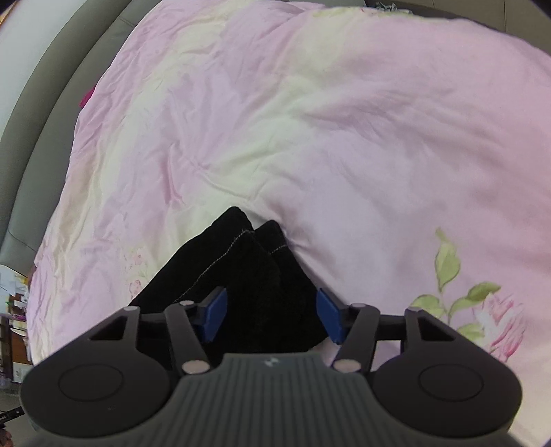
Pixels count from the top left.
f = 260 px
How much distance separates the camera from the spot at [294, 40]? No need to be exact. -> 0.27 m
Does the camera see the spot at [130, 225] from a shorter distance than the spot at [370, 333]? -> No
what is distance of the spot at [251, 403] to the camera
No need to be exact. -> 0.04 m
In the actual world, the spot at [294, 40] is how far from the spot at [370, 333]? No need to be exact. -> 0.35 m
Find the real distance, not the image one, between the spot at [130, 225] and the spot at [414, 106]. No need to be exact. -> 0.45 m
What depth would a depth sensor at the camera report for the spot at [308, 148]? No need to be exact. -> 0.25 m
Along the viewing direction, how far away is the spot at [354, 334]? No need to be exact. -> 0.07 m
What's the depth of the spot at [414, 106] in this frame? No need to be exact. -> 0.17 m
